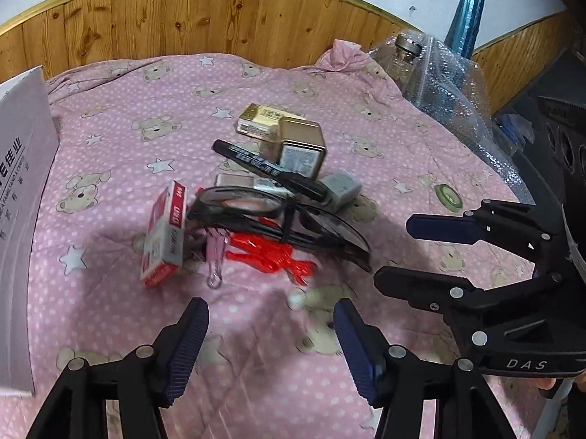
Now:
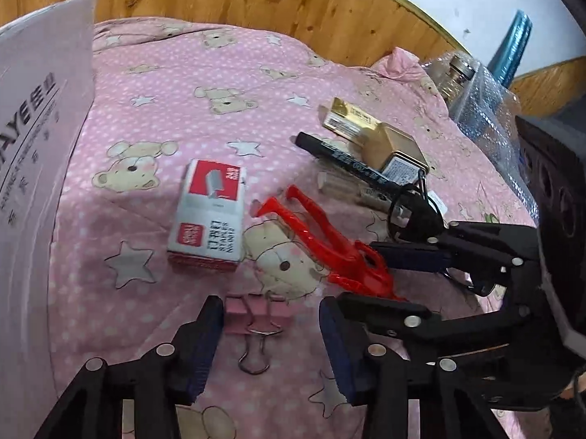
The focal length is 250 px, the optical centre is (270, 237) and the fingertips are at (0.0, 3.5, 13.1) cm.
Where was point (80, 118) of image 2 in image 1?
[47, 161]
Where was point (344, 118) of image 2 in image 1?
[251, 121]
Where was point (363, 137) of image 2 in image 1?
[273, 134]
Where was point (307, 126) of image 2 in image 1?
[221, 136]
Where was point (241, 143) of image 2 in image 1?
[158, 163]
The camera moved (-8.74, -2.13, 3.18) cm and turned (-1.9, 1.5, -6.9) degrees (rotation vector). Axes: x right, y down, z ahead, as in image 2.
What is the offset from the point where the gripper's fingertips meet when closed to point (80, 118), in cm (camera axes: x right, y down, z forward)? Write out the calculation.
Same point in image 1: (47, 161)
Lens distortion: too large to triangulate
Estimated depth ~ 15.2 cm
Right of the camera ~ -16.7 cm
Down from the camera ~ -10.5 cm
From the fingertips = (right, down, depth) - fingertips = (-16.7, -10.5, 15.2) - (0.0, 3.5, 13.1) = (-16.7, -14.0, 2.1) cm
If I closed now, would that point be between the fingertips? no
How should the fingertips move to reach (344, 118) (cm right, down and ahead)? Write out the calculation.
Same point in image 1: (251, 121)
Lens distortion: too large to triangulate
Estimated depth ~ 22.9 cm
Right of the camera ~ 7.6 cm
Down from the camera ~ -12.3 cm
From the fingertips = (right, down, depth) - fingertips = (7.6, -12.3, 22.9) - (0.0, 3.5, 13.1) = (7.6, -15.8, 9.8) cm
If I closed now, would that point be between the fingertips? no
